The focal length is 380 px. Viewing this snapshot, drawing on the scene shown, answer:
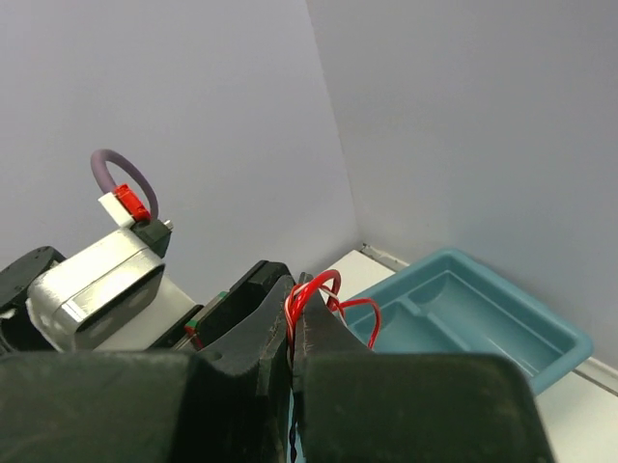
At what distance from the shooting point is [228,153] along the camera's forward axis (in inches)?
27.03

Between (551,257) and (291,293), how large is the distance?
577 millimetres

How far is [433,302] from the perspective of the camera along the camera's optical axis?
743mm

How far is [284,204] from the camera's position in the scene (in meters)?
0.80

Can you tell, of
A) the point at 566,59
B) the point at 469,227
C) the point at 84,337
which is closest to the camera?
the point at 84,337

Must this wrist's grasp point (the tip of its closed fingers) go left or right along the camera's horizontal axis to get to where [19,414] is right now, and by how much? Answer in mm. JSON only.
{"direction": "left", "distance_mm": 19}

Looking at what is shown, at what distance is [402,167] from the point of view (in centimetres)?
71.8

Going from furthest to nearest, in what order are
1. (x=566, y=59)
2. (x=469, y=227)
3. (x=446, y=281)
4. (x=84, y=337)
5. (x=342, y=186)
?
(x=342, y=186) > (x=446, y=281) > (x=469, y=227) > (x=566, y=59) > (x=84, y=337)

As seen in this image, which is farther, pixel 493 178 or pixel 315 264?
pixel 315 264

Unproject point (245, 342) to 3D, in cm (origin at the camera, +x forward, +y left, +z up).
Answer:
(8.2, 1.4, -2.3)

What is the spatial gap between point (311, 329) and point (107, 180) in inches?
5.20

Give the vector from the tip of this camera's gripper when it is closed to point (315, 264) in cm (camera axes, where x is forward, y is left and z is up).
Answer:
(77.4, -1.6, -5.4)

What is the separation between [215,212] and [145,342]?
0.56 m

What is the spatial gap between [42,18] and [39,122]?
5.01 inches

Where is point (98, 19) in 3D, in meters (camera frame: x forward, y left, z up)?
(0.501, 0.283, 0.285)

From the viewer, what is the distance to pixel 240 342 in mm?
82

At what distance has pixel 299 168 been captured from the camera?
2.591 ft

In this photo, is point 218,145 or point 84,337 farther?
point 218,145

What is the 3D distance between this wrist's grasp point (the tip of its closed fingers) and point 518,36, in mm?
456

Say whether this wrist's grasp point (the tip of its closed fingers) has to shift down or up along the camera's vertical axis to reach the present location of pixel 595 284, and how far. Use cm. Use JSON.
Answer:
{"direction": "down", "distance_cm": 5.1}

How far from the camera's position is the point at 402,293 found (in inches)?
28.31

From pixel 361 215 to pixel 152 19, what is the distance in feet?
1.89

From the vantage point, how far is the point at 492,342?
0.64m

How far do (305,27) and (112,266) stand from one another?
0.66 metres

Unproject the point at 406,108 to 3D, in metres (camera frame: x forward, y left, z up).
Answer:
(0.633, -0.158, 0.209)

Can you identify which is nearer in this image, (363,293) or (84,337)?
(84,337)

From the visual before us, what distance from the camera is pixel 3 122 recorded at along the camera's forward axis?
0.49 metres
